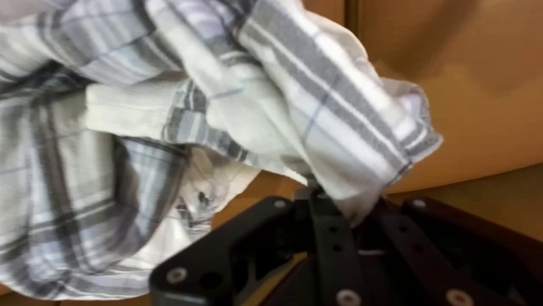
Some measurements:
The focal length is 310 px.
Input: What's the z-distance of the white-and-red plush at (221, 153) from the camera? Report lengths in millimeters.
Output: no white-and-red plush in this image
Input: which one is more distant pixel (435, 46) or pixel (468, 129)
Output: pixel (468, 129)
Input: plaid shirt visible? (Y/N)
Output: Y
